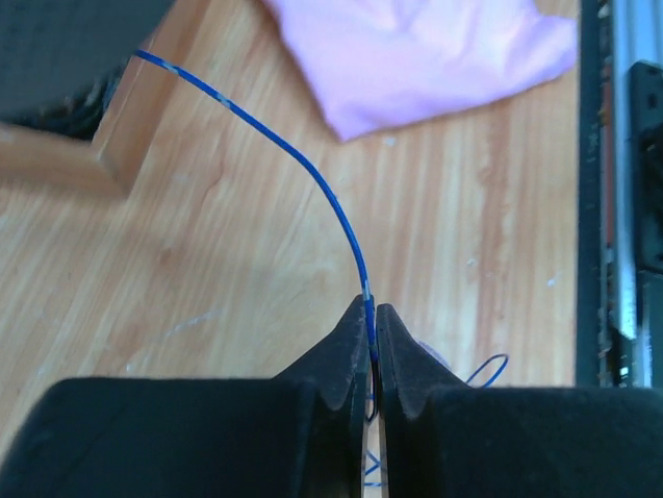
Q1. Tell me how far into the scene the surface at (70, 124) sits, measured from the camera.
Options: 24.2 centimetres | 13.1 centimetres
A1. 24.2 centimetres

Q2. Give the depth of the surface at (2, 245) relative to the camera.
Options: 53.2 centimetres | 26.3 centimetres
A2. 26.3 centimetres

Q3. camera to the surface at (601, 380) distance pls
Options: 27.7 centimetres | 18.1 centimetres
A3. 27.7 centimetres

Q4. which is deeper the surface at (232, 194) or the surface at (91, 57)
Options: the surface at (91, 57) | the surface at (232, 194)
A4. the surface at (232, 194)

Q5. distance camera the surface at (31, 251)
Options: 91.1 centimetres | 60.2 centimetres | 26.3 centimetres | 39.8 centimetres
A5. 26.3 centimetres

